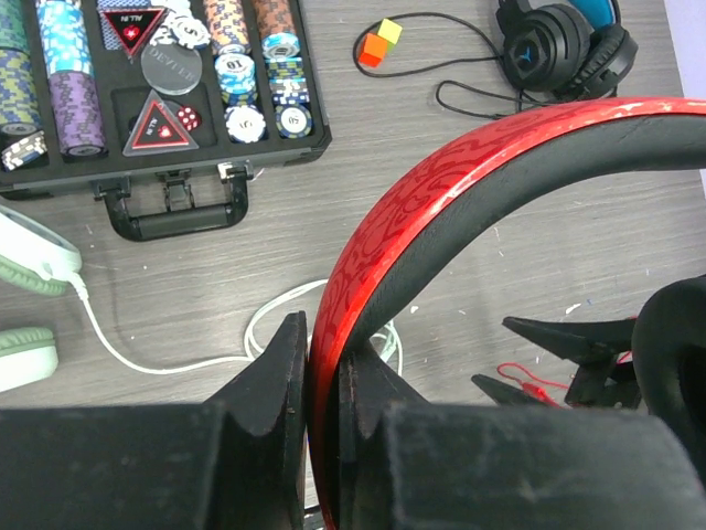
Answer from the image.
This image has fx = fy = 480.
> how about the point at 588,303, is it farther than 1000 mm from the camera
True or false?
false
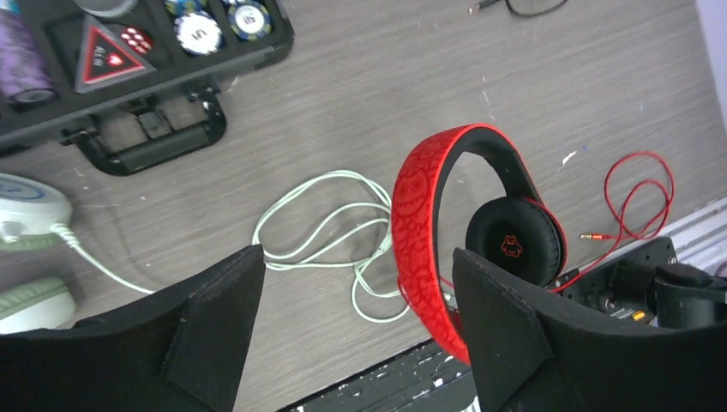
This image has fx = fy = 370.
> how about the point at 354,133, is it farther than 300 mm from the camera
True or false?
true
